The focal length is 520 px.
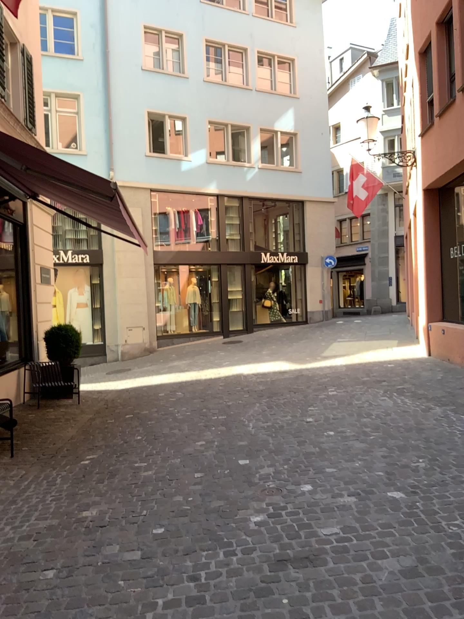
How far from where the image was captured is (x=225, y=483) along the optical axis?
3.83 meters

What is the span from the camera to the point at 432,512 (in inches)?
120

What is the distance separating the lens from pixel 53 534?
3217 mm

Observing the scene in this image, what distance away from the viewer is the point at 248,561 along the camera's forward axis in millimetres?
2639

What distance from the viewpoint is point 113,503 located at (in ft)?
12.0

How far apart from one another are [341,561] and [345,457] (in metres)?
1.64

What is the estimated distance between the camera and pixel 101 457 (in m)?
4.85

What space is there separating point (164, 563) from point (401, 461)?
206 centimetres

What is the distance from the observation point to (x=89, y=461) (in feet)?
15.5

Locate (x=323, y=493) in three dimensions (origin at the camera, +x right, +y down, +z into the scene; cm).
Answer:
(61, 124, 345)

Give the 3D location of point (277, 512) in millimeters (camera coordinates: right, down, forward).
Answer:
(278, 1268, 3201)

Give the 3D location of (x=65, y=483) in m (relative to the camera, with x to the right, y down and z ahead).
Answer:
(-1.36, 1.42, 4.19)

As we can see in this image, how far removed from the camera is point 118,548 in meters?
2.92

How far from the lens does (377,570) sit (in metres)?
2.45
